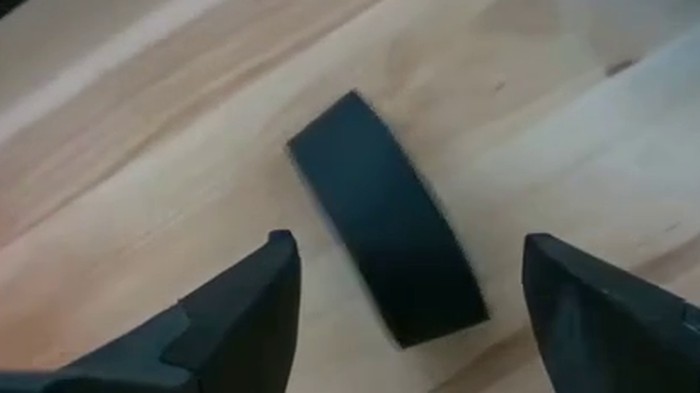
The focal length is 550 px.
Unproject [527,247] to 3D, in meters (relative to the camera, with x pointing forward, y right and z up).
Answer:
(0.104, 0.034, -0.010)

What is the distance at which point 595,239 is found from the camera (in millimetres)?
119

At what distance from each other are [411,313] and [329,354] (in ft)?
0.08

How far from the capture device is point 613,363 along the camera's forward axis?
0.07 metres

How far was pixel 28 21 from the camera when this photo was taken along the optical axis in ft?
0.46

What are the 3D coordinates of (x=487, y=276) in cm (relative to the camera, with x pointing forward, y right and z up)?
(12.3, 3.1, -1.8)

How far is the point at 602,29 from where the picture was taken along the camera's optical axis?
0.391ft

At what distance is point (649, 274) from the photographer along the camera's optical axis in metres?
0.12

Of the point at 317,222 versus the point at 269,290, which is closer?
the point at 269,290

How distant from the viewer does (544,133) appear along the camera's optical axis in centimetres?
12.1

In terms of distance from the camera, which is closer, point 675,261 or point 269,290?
point 269,290

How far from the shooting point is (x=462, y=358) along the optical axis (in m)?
0.12

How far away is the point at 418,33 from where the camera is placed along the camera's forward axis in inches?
4.94

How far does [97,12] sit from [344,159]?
0.253ft

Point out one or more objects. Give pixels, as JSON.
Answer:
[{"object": "black rubber band", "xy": [389, 240]}]

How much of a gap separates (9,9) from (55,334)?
84mm

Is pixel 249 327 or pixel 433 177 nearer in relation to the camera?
pixel 249 327

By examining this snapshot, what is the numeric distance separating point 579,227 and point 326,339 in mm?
62
